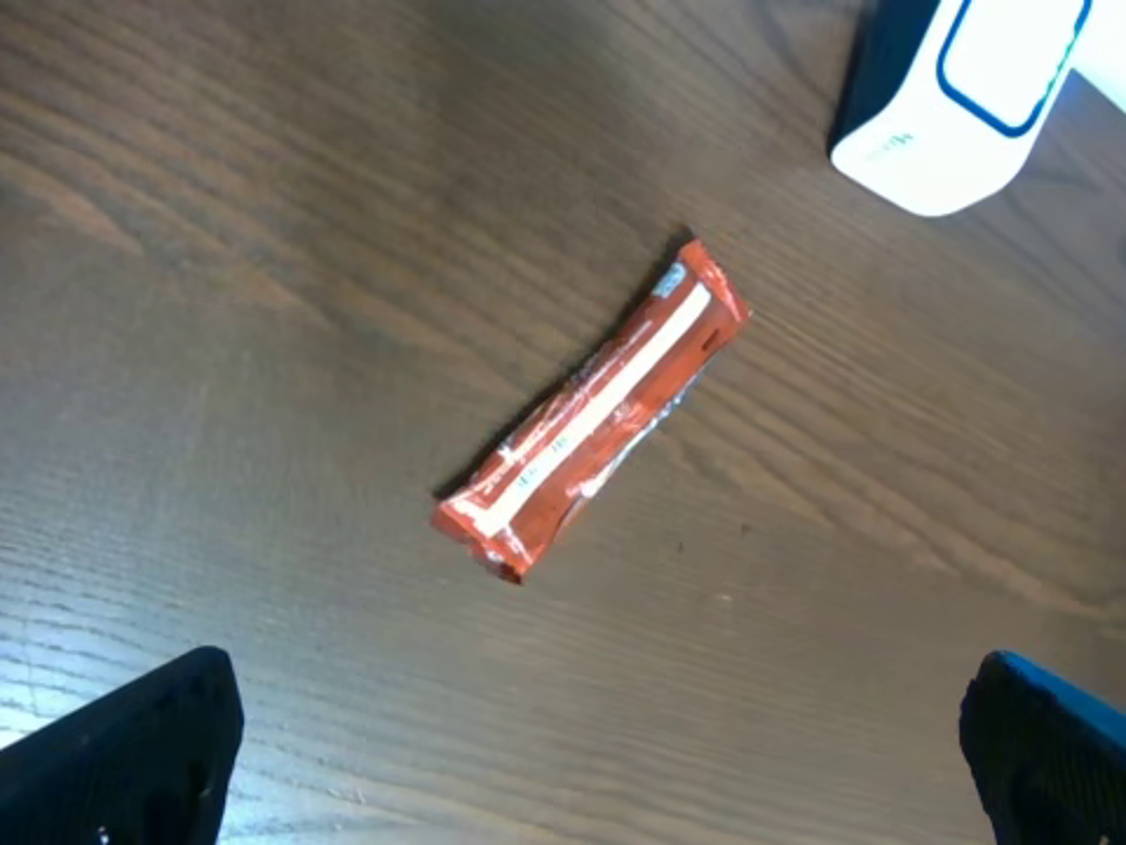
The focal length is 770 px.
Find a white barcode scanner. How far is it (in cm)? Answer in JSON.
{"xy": [962, 59], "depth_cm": 35.4}
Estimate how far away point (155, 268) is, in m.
0.276
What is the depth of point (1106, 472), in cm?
50.6
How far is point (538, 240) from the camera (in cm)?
33.9
